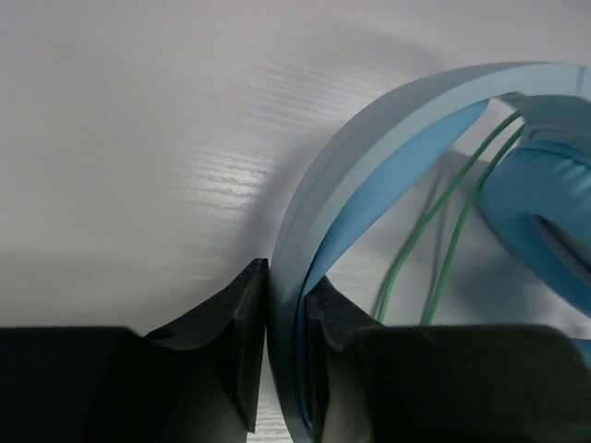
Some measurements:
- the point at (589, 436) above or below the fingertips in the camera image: below
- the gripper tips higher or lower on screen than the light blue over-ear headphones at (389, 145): lower
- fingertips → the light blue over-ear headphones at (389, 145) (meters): 0.070
